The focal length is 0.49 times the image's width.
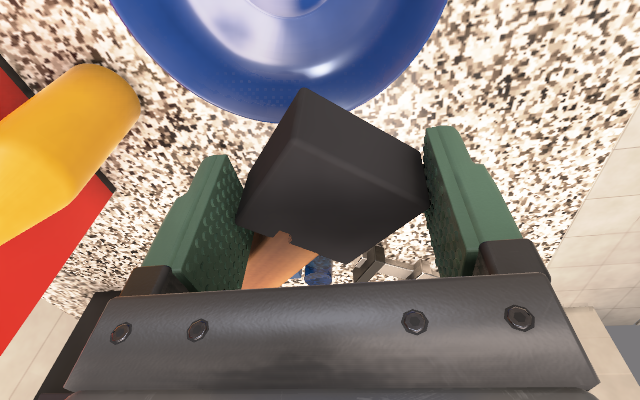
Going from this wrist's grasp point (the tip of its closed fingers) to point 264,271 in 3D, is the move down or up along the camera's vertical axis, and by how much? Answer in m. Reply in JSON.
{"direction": "down", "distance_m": 0.041}

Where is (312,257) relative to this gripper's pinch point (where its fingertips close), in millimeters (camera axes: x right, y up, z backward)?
(-7, -33, -4)

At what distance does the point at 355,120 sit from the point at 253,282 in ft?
0.309

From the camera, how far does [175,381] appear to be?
60mm

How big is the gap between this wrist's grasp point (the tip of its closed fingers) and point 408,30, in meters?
0.112

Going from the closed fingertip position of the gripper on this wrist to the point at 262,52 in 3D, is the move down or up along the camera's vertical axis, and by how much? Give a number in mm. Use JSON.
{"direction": "up", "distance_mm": 92}

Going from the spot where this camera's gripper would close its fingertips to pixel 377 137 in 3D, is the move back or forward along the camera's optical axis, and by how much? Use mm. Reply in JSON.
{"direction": "back", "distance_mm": 20}

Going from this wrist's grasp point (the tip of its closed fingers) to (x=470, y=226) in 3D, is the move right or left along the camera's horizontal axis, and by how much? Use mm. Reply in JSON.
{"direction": "right", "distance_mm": 33}

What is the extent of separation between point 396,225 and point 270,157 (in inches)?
1.95

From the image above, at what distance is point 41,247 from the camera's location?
10.31 inches

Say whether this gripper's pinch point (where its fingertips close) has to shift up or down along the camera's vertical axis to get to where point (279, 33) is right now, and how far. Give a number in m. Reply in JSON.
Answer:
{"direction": "up", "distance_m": 0.103}

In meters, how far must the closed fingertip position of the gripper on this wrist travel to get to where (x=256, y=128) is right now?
0.173

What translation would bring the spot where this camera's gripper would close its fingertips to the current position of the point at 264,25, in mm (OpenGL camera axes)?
(-41, 107, -84)

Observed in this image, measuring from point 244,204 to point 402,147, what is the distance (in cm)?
6.0

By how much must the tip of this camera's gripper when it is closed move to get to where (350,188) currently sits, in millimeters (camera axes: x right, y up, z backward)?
(6, -5, 30)

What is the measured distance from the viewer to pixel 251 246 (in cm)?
14.3

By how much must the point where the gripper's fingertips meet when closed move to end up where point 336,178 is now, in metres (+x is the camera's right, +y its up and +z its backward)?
(0.001, -0.002, 0.033)

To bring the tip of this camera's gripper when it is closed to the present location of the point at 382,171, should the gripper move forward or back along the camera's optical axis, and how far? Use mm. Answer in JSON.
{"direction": "back", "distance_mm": 30}

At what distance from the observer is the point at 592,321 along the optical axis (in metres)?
2.221

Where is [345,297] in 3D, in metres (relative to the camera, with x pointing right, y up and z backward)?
(0.005, -0.020, -0.065)
